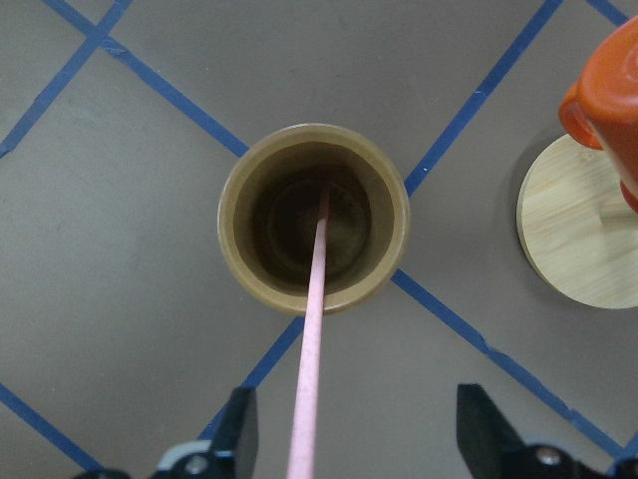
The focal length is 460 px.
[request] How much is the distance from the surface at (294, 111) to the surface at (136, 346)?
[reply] Approximately 0.20 m.
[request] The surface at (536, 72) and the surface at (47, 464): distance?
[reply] ~0.44 m
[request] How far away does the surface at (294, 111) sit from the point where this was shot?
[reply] 0.33 m.
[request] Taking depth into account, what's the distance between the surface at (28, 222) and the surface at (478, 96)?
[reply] About 0.33 m apart.
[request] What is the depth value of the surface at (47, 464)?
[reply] I'd say 0.33 m.
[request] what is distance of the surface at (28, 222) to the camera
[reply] Estimated at 0.33 m.
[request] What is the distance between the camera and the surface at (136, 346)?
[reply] Somewhere near 0.33 m.
